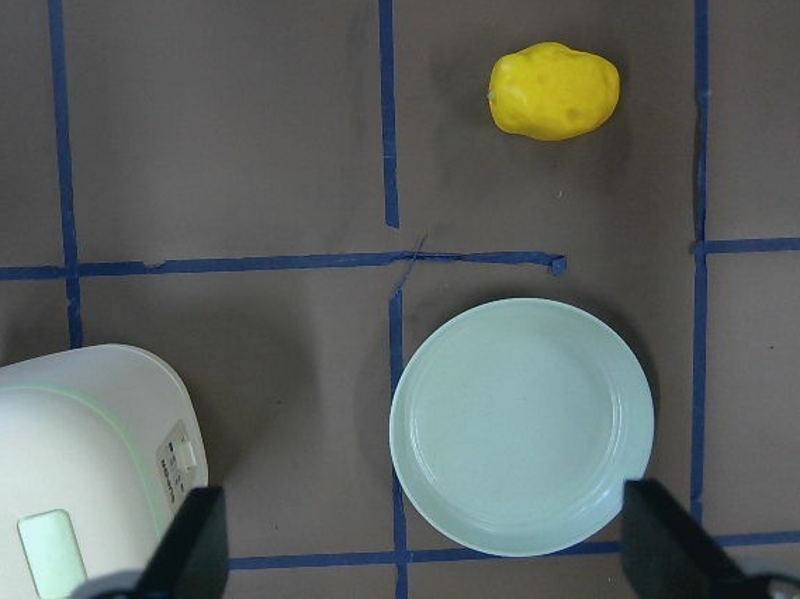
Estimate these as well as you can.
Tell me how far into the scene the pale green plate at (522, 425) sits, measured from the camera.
49.9 cm.

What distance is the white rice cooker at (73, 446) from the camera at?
32.4 cm.

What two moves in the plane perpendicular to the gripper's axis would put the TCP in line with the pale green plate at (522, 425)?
Right: 10.2 cm; down: 9.9 cm.

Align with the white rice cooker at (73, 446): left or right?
Left.

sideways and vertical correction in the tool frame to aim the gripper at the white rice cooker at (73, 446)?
Left: 16.1 cm; down: 4.9 cm.

